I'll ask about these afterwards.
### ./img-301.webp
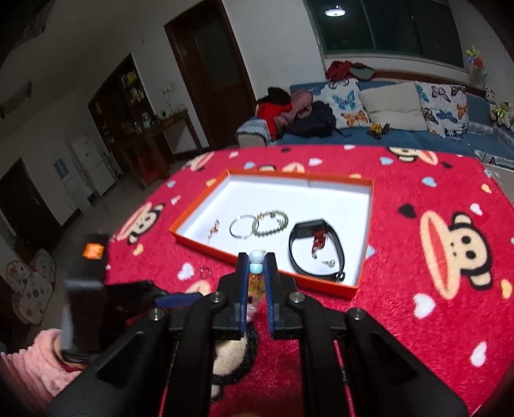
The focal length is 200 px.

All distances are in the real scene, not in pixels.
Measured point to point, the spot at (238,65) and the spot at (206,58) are 0.60m apart.
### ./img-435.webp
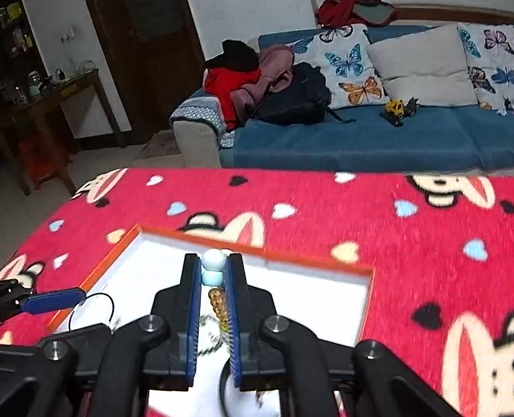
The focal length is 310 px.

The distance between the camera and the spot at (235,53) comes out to 1.41m.
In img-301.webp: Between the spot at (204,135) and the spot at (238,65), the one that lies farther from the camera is the spot at (204,135).
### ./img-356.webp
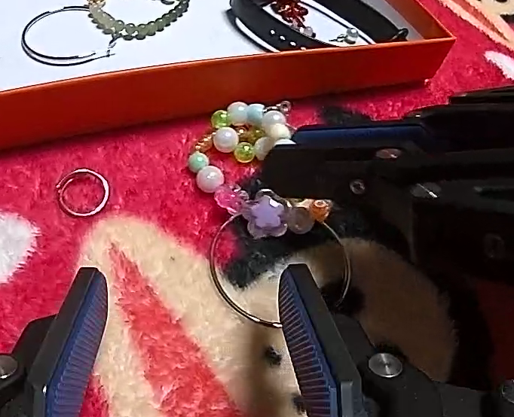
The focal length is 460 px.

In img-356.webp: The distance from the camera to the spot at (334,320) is 0.10m.
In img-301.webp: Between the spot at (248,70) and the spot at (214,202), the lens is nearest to the spot at (214,202).
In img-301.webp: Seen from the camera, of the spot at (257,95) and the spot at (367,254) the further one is the spot at (257,95).
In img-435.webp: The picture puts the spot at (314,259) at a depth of 0.30m.
